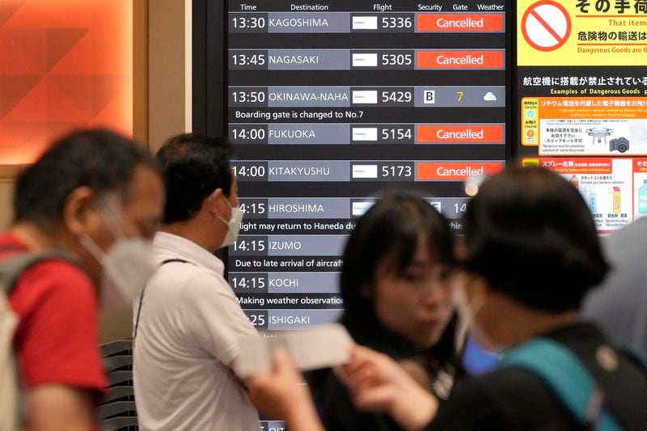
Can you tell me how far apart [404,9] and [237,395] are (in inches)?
111

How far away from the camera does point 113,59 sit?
26.3 ft

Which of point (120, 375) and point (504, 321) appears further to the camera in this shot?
point (120, 375)

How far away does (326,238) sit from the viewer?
7926mm

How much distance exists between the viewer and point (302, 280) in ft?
25.9

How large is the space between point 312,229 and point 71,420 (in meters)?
5.21

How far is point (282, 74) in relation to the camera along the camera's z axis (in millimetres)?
7953

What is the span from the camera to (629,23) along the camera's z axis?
25.8 feet

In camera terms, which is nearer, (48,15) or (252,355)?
(252,355)

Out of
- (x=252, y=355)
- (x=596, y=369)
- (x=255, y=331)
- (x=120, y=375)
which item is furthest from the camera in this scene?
(x=120, y=375)

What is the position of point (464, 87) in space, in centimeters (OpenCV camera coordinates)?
(60, -54, 794)

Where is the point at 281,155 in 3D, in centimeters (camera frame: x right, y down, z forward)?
(-18, -26, 795)

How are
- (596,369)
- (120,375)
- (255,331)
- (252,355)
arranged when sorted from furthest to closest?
(120,375) > (255,331) > (252,355) > (596,369)

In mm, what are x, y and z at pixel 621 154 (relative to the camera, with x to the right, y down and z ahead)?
(1253, -255, 7828)

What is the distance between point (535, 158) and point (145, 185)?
4892mm

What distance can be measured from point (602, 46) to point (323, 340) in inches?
194

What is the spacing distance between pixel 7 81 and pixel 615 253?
4865 mm

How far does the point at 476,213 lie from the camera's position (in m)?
2.69

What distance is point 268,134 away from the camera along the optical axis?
26.1 feet

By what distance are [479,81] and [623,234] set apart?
429cm

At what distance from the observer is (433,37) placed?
7.93 meters

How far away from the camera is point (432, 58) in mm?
7934

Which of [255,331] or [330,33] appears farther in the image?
[330,33]
